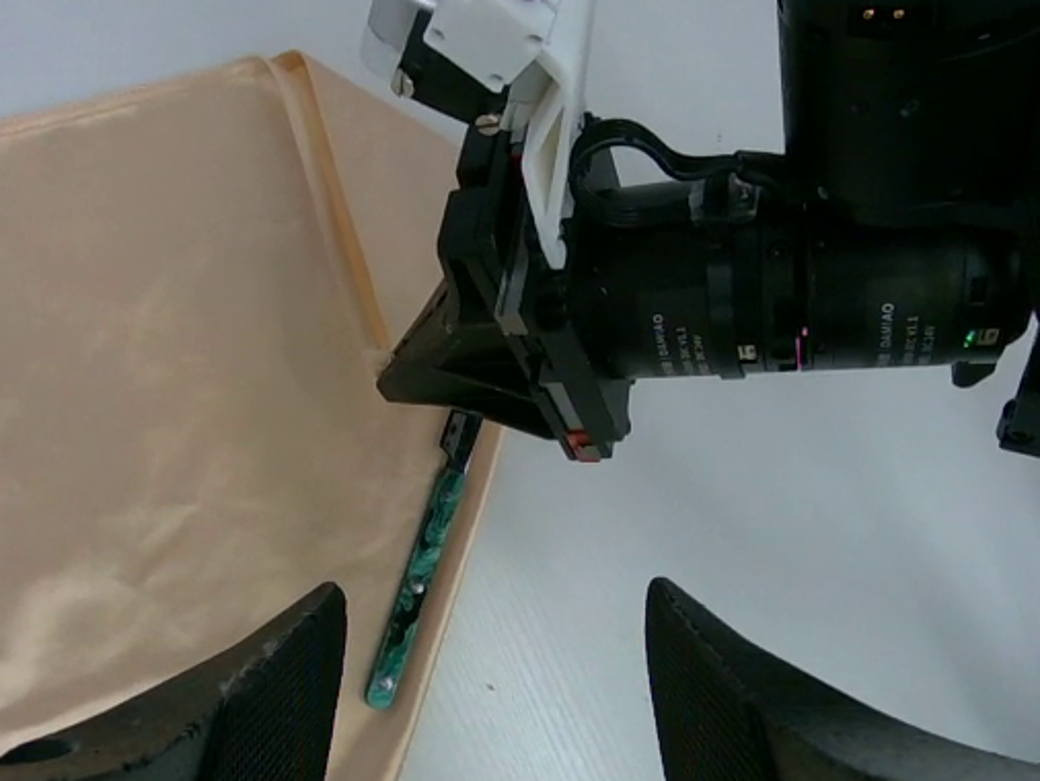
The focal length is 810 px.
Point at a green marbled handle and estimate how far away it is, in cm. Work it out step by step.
Position in the image: (424, 562)
Endpoints: (376, 708), (453, 471)
Size in pixels = √((453 − 376)² + (708 − 471)²) = 249 px
Actual size ≈ 11.5 cm
Depth = focal length × actual size ÷ size in pixels = 810 × 11.5 ÷ 249 = 37.4 cm
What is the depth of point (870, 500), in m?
0.47
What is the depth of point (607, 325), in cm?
22.5
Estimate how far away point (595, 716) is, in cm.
39.7
